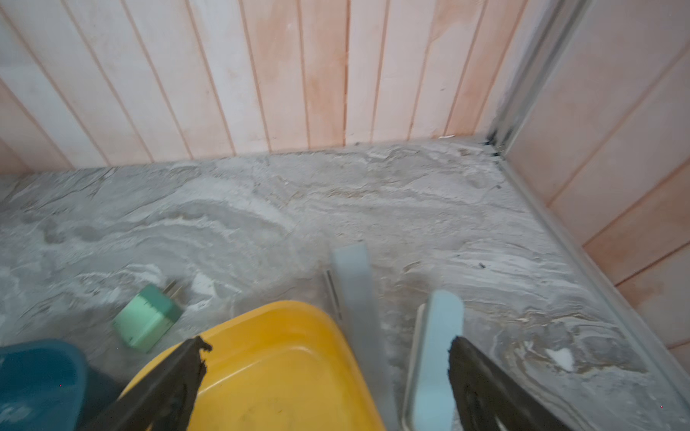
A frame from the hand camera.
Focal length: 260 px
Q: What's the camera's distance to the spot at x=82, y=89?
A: approx. 33.4 centimetres
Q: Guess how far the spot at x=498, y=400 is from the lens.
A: approx. 7.3 centimetres
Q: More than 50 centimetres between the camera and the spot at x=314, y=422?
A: no
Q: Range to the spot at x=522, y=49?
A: approx. 38.7 centimetres
